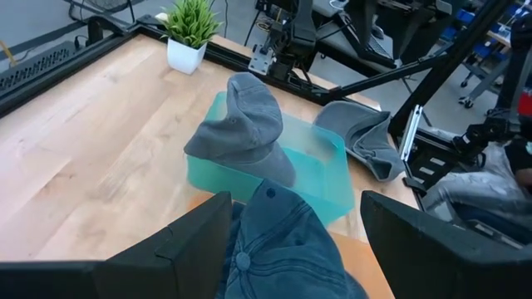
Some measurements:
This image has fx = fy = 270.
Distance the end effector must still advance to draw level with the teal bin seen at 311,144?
42.2 centimeters
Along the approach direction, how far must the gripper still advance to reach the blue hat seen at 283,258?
10.7 centimeters
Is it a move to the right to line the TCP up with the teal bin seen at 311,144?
Yes
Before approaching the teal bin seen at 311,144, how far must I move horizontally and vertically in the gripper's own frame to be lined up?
Right: 7.5 centimeters, down: 11.7 centimeters
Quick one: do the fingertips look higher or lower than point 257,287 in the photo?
Higher
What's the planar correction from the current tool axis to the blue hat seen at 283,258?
Right: 0.4 centimeters, down: 12.5 centimeters
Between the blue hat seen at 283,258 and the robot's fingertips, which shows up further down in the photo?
The blue hat seen at 283,258
